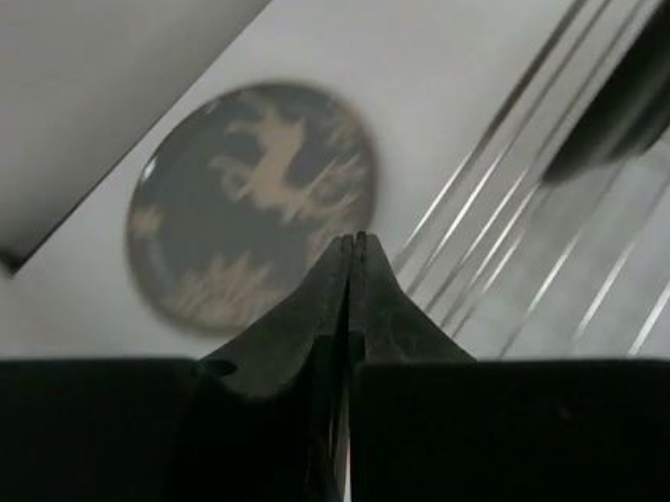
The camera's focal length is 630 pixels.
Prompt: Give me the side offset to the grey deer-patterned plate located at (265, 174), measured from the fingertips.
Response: 8.4 cm to the left

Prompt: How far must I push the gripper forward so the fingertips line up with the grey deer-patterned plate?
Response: 23.9 cm

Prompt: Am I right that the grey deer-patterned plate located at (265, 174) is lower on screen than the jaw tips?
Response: no

